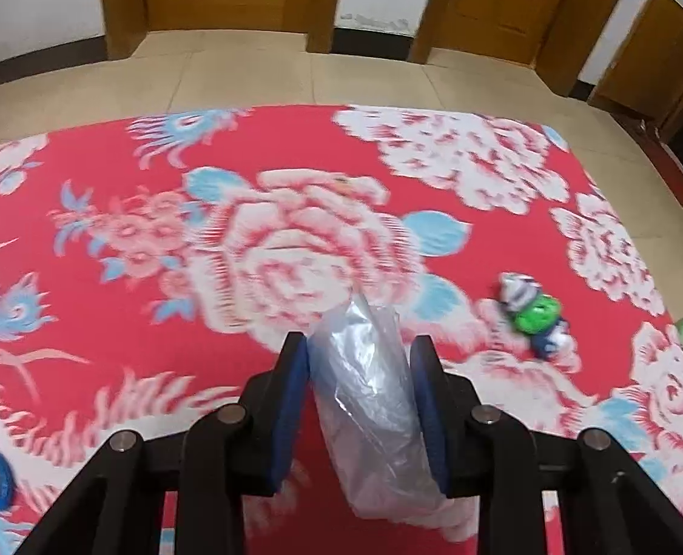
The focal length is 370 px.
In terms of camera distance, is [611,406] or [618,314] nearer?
[611,406]

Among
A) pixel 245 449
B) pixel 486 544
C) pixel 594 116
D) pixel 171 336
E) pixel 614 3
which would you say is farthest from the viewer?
pixel 594 116

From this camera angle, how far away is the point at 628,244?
9.01 inches

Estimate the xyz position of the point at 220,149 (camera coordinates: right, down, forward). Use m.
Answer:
(-0.076, -0.078, 0.212)

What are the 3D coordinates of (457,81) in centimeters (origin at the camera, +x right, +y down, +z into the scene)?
(50.2, -85.7, 141.9)

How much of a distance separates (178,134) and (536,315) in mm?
236

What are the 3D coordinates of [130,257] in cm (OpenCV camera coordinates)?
(-10.6, -0.8, 16.5)

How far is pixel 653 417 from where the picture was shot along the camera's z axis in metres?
0.15

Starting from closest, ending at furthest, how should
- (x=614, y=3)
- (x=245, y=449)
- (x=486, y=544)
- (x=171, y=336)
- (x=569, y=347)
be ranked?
(x=486, y=544) < (x=245, y=449) < (x=171, y=336) < (x=569, y=347) < (x=614, y=3)

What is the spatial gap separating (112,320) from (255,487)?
12.0cm

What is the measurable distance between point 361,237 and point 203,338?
9.4 cm

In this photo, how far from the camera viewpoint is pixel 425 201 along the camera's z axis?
8.41 inches

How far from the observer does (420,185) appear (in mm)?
220

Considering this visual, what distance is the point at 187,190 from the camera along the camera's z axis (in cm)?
19.3

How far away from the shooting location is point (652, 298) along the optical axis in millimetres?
203

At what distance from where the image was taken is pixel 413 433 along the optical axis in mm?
100

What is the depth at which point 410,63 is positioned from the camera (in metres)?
1.44

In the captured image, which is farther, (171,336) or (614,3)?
(614,3)

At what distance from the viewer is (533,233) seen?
215 mm

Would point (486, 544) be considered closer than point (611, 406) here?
Yes

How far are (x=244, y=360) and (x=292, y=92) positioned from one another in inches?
48.96

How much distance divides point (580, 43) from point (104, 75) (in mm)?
2268

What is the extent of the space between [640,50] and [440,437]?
2373mm
